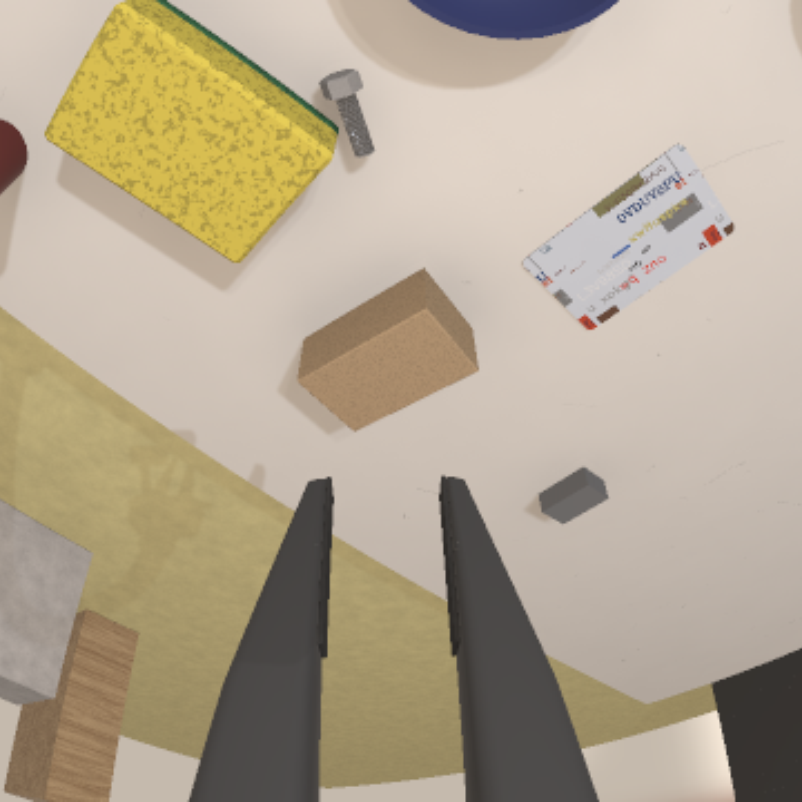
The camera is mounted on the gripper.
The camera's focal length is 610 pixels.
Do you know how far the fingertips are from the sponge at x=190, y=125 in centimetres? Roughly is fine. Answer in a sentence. The sponge at x=190, y=125 is located 14 cm from the end effector's fingertips.
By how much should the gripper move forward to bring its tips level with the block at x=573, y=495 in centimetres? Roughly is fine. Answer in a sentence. The gripper's remaining advance to be level with the block at x=573, y=495 is 13 cm.
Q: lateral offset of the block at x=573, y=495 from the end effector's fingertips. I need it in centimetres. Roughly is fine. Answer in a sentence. The lateral move that lines the hand up with the block at x=573, y=495 is 11 cm right.
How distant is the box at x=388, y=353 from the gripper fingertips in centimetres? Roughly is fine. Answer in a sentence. The distance from the fingertips to the box at x=388, y=353 is 13 cm.
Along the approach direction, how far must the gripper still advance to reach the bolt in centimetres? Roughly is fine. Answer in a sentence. Counting only the direction the gripper points, the bolt is ahead of the jaw tips by 14 cm.
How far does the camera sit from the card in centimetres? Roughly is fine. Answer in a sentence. The distance between the lens and the card is 24 cm.
